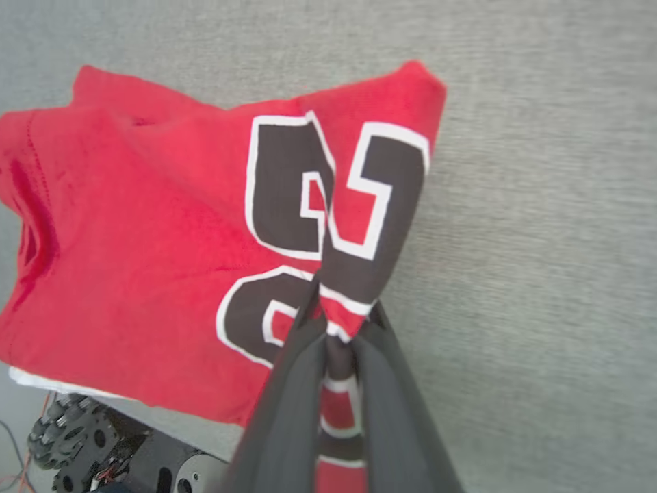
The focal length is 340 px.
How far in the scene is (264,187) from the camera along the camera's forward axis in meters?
0.113

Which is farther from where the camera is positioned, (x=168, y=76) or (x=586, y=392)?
(x=168, y=76)

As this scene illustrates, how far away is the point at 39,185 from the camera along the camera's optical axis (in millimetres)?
172

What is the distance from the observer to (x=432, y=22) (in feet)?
0.440

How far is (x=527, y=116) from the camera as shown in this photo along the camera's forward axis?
122 mm

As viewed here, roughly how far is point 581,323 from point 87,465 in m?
0.598

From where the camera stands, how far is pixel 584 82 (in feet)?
0.382

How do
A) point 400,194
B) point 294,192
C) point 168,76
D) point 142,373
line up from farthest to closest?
point 168,76
point 142,373
point 294,192
point 400,194

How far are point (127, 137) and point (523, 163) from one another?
0.540 ft

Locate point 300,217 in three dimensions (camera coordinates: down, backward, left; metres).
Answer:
(-0.010, -0.110, 0.009)

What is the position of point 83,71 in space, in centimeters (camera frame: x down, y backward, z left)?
(-9.8, -18.4, 13.7)

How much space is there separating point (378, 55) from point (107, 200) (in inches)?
5.65

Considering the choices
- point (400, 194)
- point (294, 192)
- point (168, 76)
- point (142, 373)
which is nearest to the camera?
point (400, 194)

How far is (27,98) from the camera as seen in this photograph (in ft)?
0.721

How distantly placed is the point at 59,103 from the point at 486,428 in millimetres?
293

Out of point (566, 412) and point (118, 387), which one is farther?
point (118, 387)

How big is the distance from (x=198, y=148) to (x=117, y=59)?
0.397ft

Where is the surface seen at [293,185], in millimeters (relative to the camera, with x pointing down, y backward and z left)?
(-20, -110, 11)

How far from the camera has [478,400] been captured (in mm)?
130

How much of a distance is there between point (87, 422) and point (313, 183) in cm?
51.7

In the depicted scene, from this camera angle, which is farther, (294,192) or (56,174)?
(56,174)

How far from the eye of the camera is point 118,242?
6.36 inches

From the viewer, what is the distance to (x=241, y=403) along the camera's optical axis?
14.5 centimetres
